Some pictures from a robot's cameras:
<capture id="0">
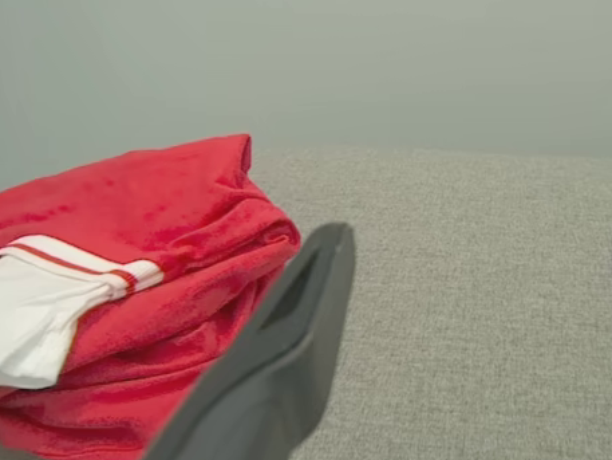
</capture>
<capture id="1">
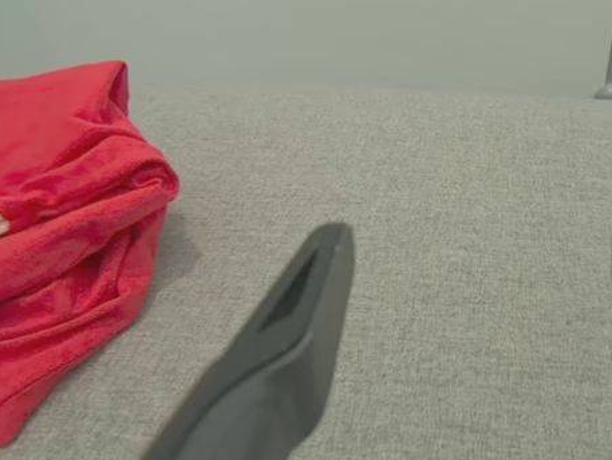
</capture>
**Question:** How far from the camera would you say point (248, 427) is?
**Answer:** Estimated at 0.08 meters.

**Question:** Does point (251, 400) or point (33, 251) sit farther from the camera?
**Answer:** The more distant is point (33, 251).

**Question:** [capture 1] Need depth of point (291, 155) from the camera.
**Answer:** Depth: 0.35 meters.

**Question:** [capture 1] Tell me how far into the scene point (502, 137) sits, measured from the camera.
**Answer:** 0.34 meters or so.

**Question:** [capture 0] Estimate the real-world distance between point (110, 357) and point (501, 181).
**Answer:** It's about 0.24 meters.

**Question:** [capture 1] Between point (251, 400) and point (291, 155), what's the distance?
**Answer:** Approximately 0.28 meters.

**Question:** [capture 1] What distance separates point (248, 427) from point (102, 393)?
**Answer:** Looks like 0.17 meters.

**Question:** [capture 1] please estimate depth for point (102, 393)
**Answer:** It's about 0.24 meters away.

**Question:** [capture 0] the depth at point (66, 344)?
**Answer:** It's 0.25 meters away.

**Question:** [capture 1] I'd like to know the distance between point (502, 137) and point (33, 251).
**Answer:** approx 0.23 meters

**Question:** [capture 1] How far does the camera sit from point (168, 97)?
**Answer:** Around 0.44 meters.

